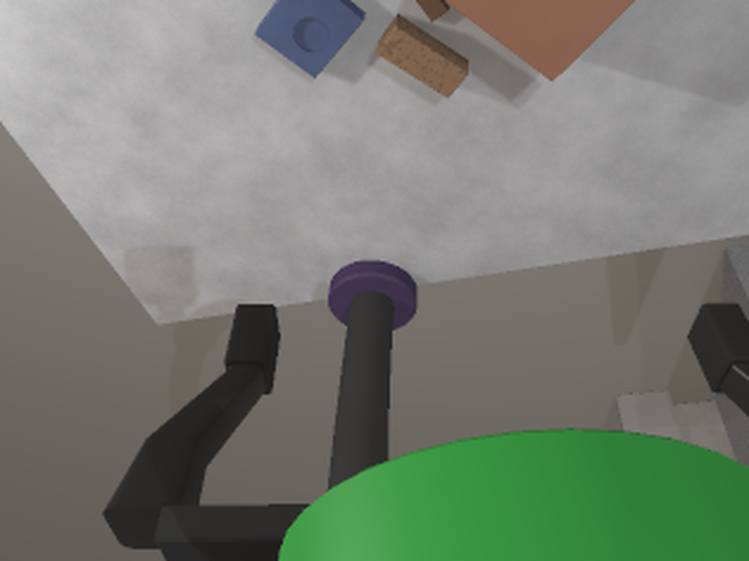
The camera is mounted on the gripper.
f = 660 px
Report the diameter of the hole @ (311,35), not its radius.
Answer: 2.7 centimeters
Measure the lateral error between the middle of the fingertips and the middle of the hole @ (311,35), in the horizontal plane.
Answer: 13.7 centimeters
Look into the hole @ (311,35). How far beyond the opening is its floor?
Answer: 0.3 centimeters
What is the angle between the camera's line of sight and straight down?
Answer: 46°
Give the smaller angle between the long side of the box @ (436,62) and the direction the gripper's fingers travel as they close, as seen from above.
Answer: 32°
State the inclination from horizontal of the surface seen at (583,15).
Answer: 0°
